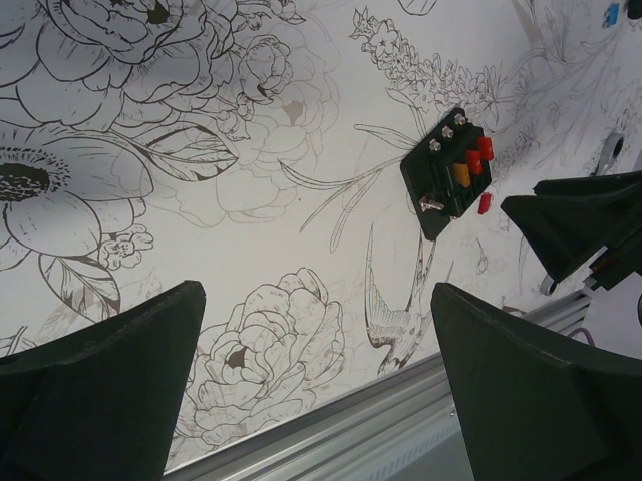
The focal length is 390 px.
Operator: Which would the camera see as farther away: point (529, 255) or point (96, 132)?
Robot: point (529, 255)
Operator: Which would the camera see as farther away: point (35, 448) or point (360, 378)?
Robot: point (360, 378)
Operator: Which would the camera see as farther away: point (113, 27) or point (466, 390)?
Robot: point (113, 27)
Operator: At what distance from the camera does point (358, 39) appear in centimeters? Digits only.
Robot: 22.0
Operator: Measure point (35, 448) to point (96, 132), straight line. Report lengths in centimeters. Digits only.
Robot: 13.0
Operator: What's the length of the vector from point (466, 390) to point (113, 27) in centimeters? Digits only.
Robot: 18.0
